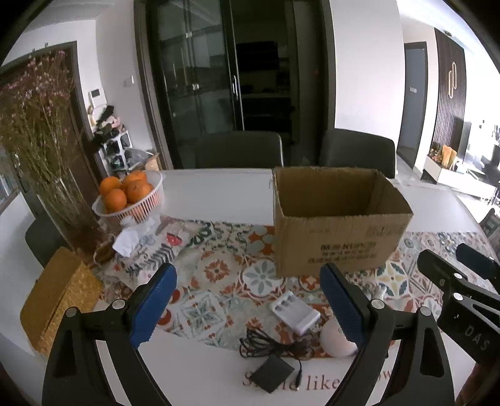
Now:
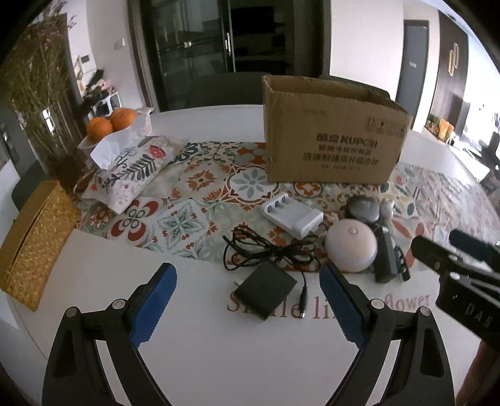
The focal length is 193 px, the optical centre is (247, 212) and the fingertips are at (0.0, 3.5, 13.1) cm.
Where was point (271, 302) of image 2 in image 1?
[274, 384]
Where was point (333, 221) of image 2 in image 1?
[329, 316]
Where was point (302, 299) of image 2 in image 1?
[297, 378]
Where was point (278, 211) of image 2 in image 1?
[283, 309]
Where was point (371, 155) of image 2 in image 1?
[369, 252]
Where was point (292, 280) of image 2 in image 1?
[291, 368]
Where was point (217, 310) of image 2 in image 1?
[234, 385]
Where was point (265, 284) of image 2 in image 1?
[270, 373]
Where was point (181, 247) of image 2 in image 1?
[204, 336]
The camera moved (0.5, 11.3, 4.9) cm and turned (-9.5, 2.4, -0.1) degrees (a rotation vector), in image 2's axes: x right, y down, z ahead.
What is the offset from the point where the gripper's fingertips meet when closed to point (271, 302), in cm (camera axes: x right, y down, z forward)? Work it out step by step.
Same point in image 1: (274, 384)
Lens distortion: too large to triangulate
Depth ~ 16.7 cm
Right of the camera ~ 2.2 cm
Down from the camera ~ 8.6 cm
From the fingertips = (right, down, depth) - fingertips = (2.2, 8.6, 16.7) - (0.0, 3.5, 13.1) = (2.2, 5.1, 3.6) cm
Would closing now pinch that exact spot? no
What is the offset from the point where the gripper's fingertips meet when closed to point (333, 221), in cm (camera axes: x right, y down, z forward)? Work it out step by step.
Same point in image 1: (329, 316)
Lens distortion: too large to triangulate
Depth ~ 25.5 cm
Right of the camera ~ 12.2 cm
Down from the camera ~ 1.3 cm
From the fingertips = (right, down, depth) - fingertips = (12.2, 1.3, 25.5) - (0.0, 3.5, 13.1) = (12.2, -2.2, 12.4) cm
Would closing now pinch that exact spot? no
